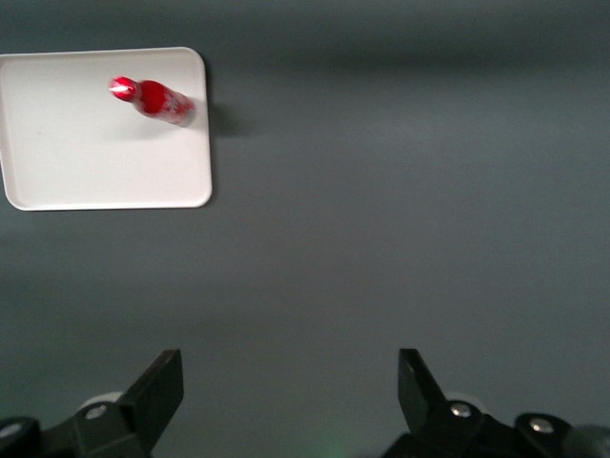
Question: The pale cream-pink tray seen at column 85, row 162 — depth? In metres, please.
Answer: roughly 0.646m

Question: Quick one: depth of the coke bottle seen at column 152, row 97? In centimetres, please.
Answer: roughly 49.2cm

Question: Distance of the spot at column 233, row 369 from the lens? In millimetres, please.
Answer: roughly 697mm

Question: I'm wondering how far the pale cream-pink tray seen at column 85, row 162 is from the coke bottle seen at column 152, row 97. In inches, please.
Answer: roughly 9.8in

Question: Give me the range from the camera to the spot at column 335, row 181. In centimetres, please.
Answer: roughly 63.8cm

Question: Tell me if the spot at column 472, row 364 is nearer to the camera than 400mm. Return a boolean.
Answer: false

